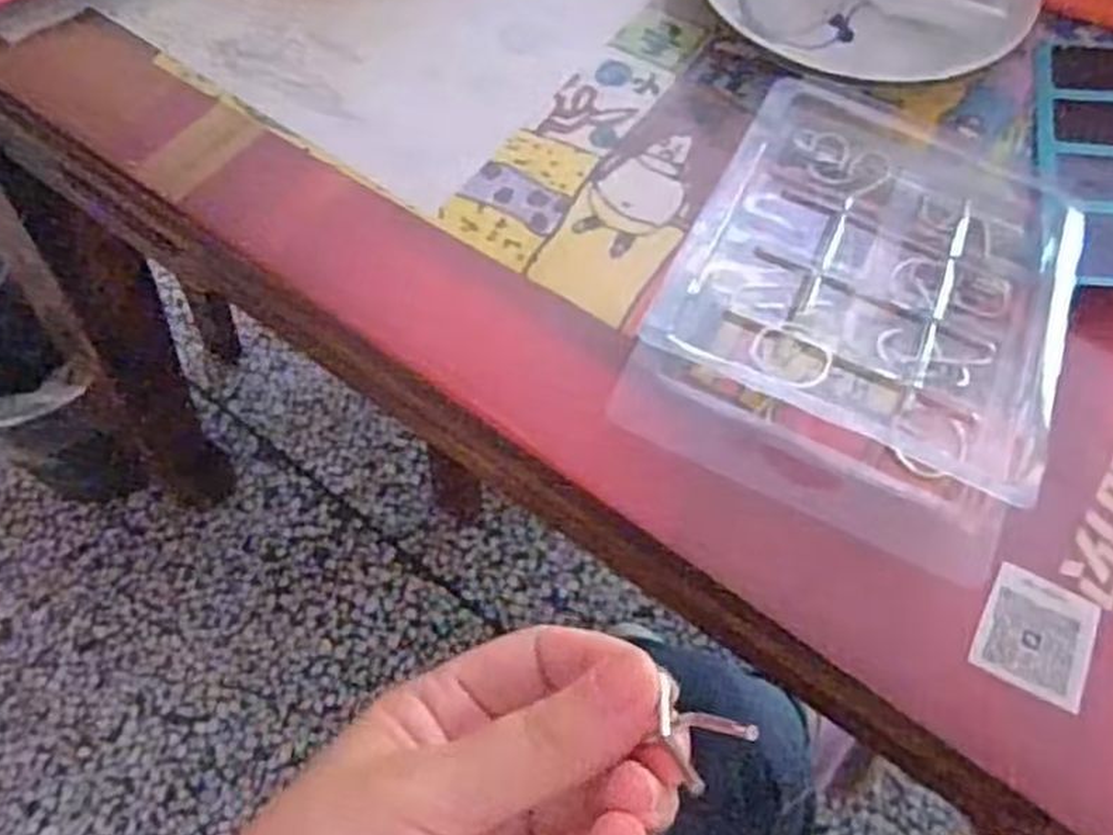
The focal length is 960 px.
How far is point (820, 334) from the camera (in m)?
0.342
